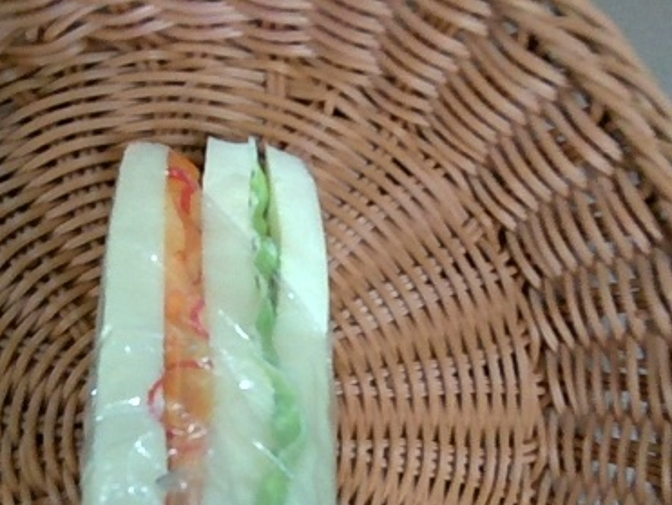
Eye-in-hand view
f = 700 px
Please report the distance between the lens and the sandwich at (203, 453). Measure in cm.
It's roughly 12.3 cm from the lens.

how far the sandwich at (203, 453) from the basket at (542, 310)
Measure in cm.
roughly 12.3 cm

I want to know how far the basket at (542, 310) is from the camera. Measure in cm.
The basket at (542, 310) sits about 21.0 cm away.

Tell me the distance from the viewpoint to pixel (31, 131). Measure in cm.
19.5 cm or so.

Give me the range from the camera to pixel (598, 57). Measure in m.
Pixel (598, 57) sits about 0.171 m away.

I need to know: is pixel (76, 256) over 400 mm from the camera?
No.

